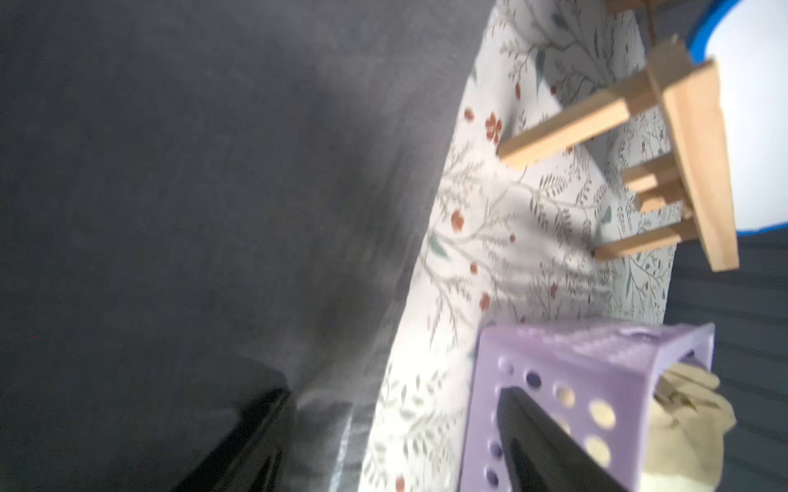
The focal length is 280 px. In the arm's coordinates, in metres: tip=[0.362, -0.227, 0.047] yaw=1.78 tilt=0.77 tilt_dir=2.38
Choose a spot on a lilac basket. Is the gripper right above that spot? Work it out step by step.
Lilac basket: at (587, 366)
Going straight down, the gripper lands at: (349, 366)
Gap right in the image ~ 0.086 m
Gap up in the image ~ -0.002 m
Image right, in the arm's axes = (cos(yaw), sin(yaw)) = (cos(1.78), sin(1.78)) = (-0.208, 0.978)
Image up, in the arm's axes = (-sin(yaw), cos(yaw)) = (-0.978, -0.208)
Move = gap right * image right + gap up * image up = 0.086 * (-0.208, 0.978) + (-0.002) * (-0.978, -0.208) = (-0.016, 0.085) m
New position = tip + move = (0.362, -0.227) + (-0.016, 0.085) = (0.346, -0.142) m
Distance to move = sqrt((-0.016)**2 + 0.085**2) = 0.086 m
Lined up (within 0.02 m)? 0.086 >= 0.02, so no
